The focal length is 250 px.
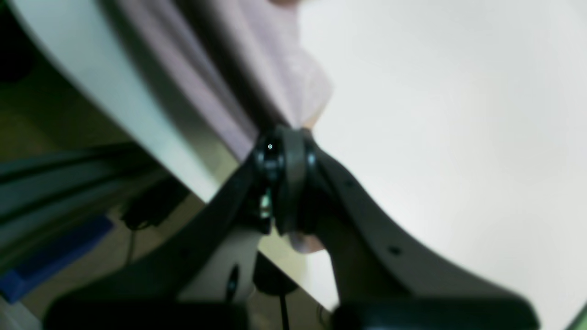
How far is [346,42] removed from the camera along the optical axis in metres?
0.16

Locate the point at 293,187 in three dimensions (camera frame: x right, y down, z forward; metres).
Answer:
(0.000, 0.008, 0.093)

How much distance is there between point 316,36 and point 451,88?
100mm

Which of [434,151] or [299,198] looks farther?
[434,151]

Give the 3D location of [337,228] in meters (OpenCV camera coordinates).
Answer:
(0.014, 0.020, 0.079)

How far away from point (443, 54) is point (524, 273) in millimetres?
206

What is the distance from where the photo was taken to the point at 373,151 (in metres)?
0.18

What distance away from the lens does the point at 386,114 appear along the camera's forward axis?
0.17 metres

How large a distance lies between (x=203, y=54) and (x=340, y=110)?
8.9cm

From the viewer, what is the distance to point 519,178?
0.20m

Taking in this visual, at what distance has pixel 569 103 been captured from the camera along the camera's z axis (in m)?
0.19

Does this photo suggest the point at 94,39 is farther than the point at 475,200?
No

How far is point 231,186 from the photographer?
0.08 meters

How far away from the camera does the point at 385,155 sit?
7.01 inches

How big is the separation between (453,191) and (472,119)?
5.5 cm

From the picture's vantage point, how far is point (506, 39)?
0.17m

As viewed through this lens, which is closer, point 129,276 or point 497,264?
point 129,276
